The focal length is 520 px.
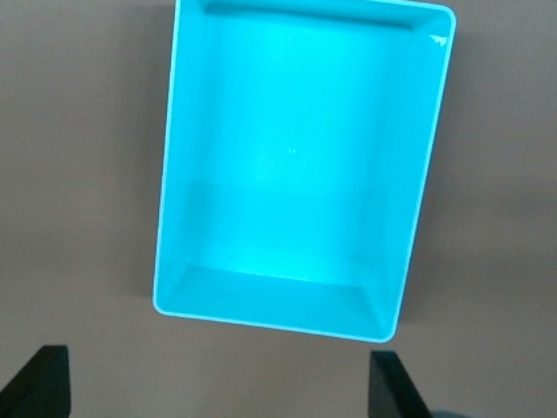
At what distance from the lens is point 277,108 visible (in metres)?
0.552

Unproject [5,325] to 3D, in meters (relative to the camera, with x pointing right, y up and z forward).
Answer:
(-0.340, -0.145, 0.634)

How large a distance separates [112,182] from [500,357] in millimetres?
507

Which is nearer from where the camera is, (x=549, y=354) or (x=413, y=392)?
(x=413, y=392)

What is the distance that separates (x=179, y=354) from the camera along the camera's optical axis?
0.644m

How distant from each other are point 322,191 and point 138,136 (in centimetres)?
21.5

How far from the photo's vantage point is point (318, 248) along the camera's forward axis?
60.0 cm

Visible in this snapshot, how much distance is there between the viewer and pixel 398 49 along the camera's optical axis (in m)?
0.532

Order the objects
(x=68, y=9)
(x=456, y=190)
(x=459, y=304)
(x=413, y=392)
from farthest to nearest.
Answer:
(x=459, y=304) > (x=456, y=190) > (x=68, y=9) > (x=413, y=392)

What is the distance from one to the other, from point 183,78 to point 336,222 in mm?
238

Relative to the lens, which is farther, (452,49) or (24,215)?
(24,215)

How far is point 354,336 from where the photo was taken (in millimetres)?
521

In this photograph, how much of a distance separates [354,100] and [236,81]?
12.8cm

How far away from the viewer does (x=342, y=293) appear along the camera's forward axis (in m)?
0.595

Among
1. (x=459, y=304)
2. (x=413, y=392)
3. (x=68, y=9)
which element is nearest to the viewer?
(x=413, y=392)

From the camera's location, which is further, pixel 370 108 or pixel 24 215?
pixel 24 215

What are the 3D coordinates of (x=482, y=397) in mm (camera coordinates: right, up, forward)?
(250, -231, 657)

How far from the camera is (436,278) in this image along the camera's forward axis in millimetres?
611

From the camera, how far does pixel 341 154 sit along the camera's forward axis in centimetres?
56.7

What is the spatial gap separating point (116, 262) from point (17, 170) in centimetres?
15.5

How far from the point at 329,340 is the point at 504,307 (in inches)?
8.23

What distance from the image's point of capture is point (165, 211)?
486mm

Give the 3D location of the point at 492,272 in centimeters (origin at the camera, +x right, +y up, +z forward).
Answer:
(24.7, -7.3, 60.8)
